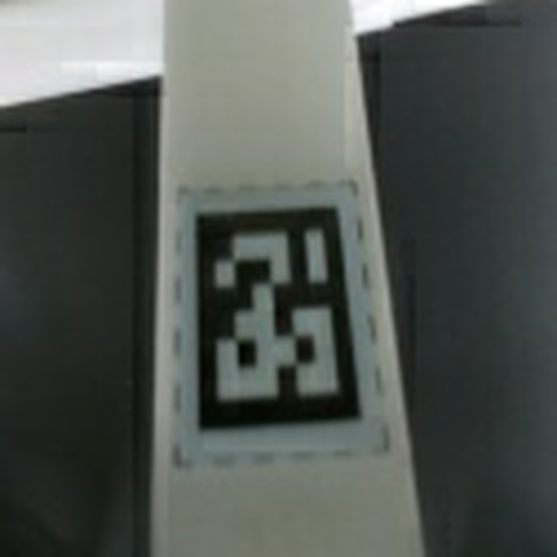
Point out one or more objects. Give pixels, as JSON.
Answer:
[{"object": "square white leg", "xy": [276, 90]}]

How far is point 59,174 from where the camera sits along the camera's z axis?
0.260 m

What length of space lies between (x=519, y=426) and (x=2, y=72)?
0.270 metres

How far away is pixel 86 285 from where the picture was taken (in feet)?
0.954

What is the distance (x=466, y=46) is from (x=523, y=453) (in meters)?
0.173

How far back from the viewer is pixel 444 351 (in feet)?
1.070

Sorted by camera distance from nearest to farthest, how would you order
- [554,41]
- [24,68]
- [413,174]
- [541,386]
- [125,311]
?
[24,68], [554,41], [413,174], [125,311], [541,386]

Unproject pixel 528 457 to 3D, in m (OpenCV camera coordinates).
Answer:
(0.131, 0.053, 0.376)

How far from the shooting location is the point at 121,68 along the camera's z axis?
19.7 centimetres

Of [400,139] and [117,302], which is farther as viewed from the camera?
[117,302]

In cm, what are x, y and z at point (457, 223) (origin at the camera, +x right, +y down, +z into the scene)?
(7.2, -1.3, 28.6)

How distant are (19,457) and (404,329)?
194 millimetres

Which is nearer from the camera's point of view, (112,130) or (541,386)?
(112,130)

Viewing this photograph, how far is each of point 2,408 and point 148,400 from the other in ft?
0.227

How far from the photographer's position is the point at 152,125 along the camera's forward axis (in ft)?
0.824

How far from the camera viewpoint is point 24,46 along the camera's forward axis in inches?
7.53

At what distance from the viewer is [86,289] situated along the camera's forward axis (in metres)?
0.292

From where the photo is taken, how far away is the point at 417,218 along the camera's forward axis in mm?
284
